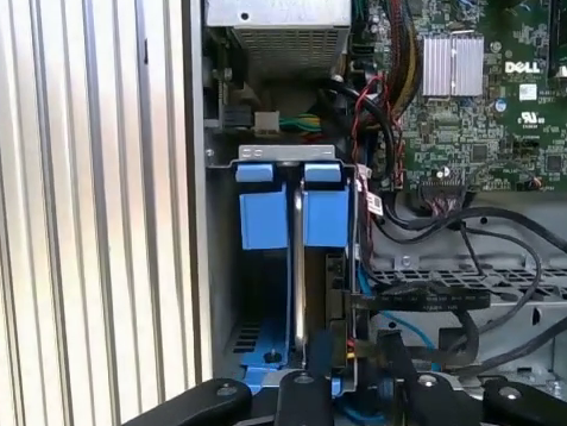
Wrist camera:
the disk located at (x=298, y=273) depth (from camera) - 23.0cm
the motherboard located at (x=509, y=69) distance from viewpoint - 33.6cm
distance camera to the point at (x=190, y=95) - 20.3cm
